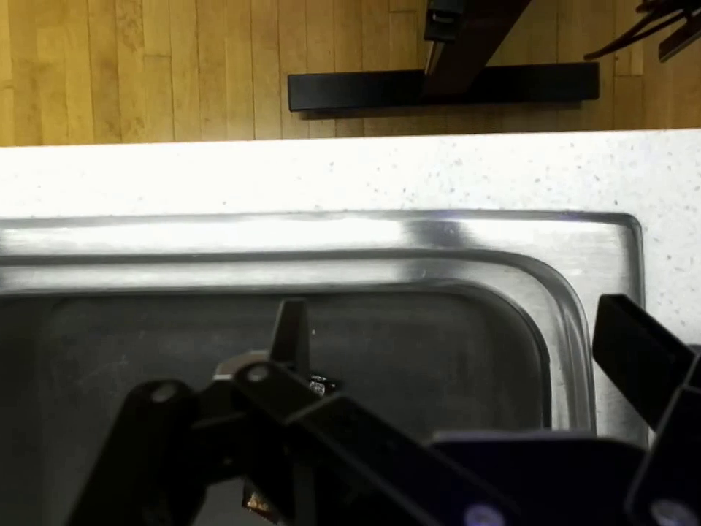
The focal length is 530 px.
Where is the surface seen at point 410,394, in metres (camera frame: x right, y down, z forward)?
(0.047, 0.104, 0.420)

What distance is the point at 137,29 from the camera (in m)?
1.111

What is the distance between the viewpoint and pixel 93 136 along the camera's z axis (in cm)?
113.1

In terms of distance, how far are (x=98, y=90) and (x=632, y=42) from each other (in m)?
1.078

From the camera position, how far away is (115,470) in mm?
86

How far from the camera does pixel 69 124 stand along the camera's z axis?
113.0 centimetres

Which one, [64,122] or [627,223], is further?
[64,122]

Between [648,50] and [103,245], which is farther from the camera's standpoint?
[648,50]

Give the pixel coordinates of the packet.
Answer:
[320, 386]

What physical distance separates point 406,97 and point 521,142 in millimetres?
814

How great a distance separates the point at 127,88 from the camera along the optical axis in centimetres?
112.1

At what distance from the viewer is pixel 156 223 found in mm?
290

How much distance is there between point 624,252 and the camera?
0.279 m

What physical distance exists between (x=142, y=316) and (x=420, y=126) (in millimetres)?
831

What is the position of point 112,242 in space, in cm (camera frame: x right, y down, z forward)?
(-13.0, -1.1, 29.1)

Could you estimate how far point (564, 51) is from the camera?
1090mm

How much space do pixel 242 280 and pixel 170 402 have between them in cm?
19.6

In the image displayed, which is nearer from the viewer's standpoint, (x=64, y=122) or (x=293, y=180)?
(x=293, y=180)
